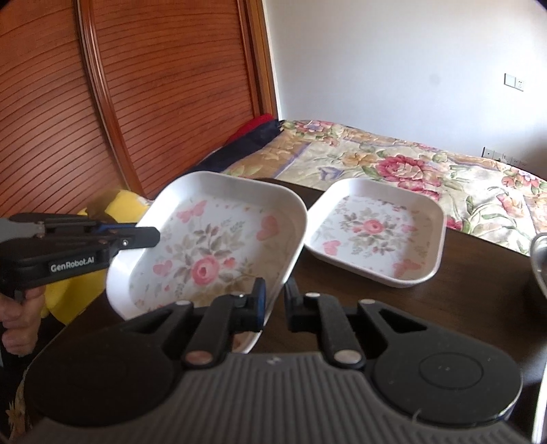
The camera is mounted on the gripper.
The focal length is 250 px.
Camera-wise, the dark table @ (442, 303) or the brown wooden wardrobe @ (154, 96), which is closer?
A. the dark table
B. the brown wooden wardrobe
A
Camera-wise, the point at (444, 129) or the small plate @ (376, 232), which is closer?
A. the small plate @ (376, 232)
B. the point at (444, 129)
A
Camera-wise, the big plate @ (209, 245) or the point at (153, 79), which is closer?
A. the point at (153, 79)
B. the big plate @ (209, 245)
B
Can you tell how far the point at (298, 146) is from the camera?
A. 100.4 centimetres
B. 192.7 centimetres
A
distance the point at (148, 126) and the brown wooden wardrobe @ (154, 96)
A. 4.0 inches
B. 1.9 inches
A
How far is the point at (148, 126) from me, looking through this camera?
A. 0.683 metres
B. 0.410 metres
A
